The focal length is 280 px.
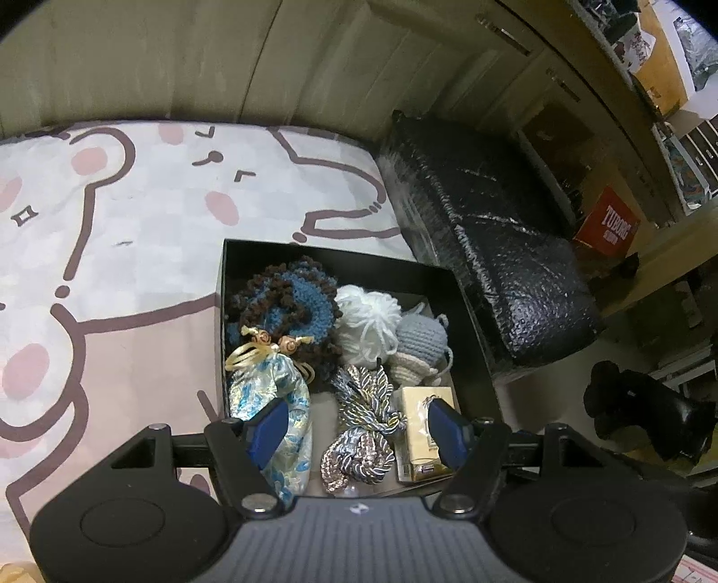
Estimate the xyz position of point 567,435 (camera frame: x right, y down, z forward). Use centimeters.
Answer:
(7.3, 4.6, 7.1)

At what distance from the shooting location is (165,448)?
0.07 m

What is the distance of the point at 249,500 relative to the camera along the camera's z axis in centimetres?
5.1

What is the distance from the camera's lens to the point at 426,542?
4.0 centimetres

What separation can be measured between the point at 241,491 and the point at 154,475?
1.08 inches

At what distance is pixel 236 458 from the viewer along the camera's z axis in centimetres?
6.8

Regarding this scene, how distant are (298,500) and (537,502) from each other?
5.8 centimetres

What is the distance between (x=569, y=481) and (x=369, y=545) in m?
0.06

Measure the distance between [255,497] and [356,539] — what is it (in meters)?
0.03

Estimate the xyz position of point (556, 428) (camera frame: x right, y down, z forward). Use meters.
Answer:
(0.071, 0.045, 0.076)

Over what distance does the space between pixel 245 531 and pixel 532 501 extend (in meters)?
0.07

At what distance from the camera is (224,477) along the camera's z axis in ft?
0.19

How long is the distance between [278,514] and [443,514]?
3.8cm

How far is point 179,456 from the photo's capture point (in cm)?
6.9

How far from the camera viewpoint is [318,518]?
0.05 m

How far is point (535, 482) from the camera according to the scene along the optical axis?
5.3 cm

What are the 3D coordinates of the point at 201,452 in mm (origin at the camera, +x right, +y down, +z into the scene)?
(-53, 49, 73)

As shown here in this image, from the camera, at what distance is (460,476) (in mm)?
61
